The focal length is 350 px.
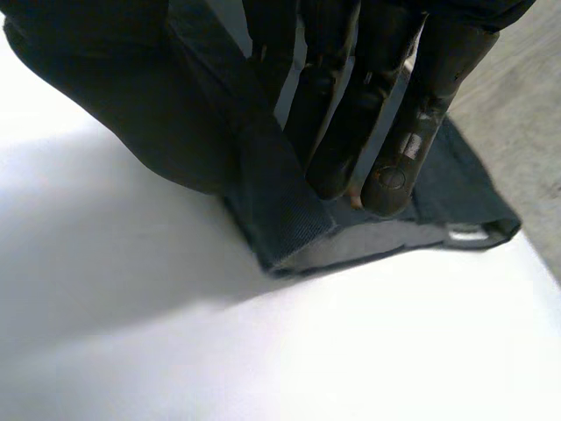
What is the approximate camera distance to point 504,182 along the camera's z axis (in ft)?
1.906

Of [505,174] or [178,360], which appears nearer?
[178,360]

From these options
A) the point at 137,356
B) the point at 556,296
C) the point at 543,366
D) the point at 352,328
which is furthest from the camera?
the point at 556,296

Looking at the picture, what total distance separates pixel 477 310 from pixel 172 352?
0.262 m

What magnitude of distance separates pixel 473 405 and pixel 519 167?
1.607 feet

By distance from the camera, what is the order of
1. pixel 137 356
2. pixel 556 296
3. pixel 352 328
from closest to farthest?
1. pixel 137 356
2. pixel 352 328
3. pixel 556 296

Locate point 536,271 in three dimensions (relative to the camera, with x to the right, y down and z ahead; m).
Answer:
(0.375, 0.092, 0.494)

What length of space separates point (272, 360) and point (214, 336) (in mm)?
27

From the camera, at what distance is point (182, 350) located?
119 mm

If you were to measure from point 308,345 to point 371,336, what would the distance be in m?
0.046

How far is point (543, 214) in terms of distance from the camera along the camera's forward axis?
550mm

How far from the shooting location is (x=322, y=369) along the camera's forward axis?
0.150 meters

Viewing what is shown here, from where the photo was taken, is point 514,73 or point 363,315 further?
point 514,73

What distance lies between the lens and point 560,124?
20.68 inches

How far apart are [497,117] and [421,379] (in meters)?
0.548

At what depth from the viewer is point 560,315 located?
1.486 ft

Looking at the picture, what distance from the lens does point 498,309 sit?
0.315 meters

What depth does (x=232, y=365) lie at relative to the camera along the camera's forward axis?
0.127m

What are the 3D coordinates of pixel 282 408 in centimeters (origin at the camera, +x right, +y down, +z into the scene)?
(0.2, 7.6, 13.0)

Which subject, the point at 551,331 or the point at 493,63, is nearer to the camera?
the point at 551,331

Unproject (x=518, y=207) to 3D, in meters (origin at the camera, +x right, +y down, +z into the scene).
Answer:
(0.402, 0.000, 0.570)

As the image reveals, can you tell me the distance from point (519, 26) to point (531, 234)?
33.6cm

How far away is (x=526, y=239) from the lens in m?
0.565
